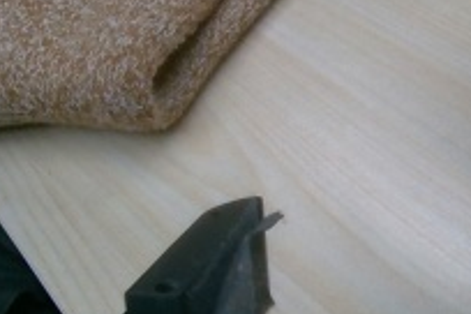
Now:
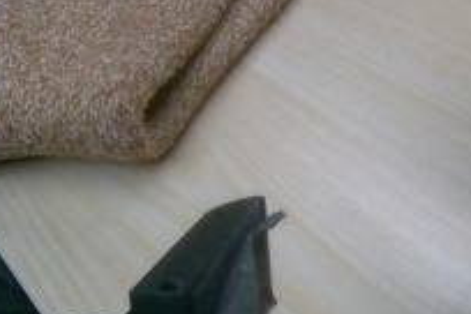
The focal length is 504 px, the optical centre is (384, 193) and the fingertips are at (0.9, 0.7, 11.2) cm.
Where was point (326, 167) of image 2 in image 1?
[343, 142]
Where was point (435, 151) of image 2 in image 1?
[457, 129]
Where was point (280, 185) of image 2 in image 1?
[295, 161]
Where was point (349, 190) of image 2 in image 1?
[367, 167]
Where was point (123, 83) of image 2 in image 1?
[131, 48]
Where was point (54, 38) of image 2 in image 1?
out of view
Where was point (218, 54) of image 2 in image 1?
[229, 21]
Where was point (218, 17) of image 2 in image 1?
out of view
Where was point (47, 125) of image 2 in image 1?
[51, 91]
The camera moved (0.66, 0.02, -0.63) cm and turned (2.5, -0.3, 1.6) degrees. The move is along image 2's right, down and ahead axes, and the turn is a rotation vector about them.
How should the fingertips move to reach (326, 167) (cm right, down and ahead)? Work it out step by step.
Same point in image 1: (343, 142)
Lens distortion: small
With the camera's turn undone = (343, 142) rotated by (-2.5, 0.3, -1.6) degrees = (345, 165)
Shift in x = 345 − 326 = 19 px
Pixels from centre = 345 − 384 = -39 px
Depth = (focal length × move right − pixels from centre × move ahead) / shift = (504 × 0.66 − (-39) × (-0.63)) / 19 = (332.64 − 24.57) / 19 = 308.07 / 19 = 16.2 cm
Right of the camera = (x − centre x) × depth / focal length = (326 − 384) × 16.2 / 504 = -1.9 cm
Down from the camera = (y − centre y) × depth / focal length = (167 − 193) × 16.2 / 504 = -0.8 cm
Offset = (right, down, depth) − fingertips = (-1.9, -0.8, 16.2) − (0.9, 0.7, 11.2) = (-2.8, -1.5, 5.0) cm
Would closing now pinch that exact spot? no
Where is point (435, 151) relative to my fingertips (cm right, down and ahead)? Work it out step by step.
Same point in image 1: (457, 129)
Lens distortion: small
With the camera's turn undone = (457, 129) rotated by (-2.5, 0.3, -1.6) degrees = (458, 149)
Shift in x = 458 − 435 = 23 px
Pixels from centre = 458 − 384 = 74 px
Depth = (focal length × move right − pixels from centre × move ahead) / shift = (504 × 0.66 − 74 × (-0.63)) / 23 = (332.64 − (-46.62)) / 23 = 379.26 / 23 = 16.5 cm
Right of the camera = (x − centre x) × depth / focal length = (435 − 384) × 16.5 / 504 = 1.7 cm
Down from the camera = (y − centre y) × depth / focal length = (151 − 193) × 16.5 / 504 = -1.4 cm
Offset = (right, down, depth) − fingertips = (1.7, -1.4, 16.5) − (0.9, 0.7, 11.2) = (0.8, -2.1, 5.3) cm
Would closing now pinch that exact spot? no
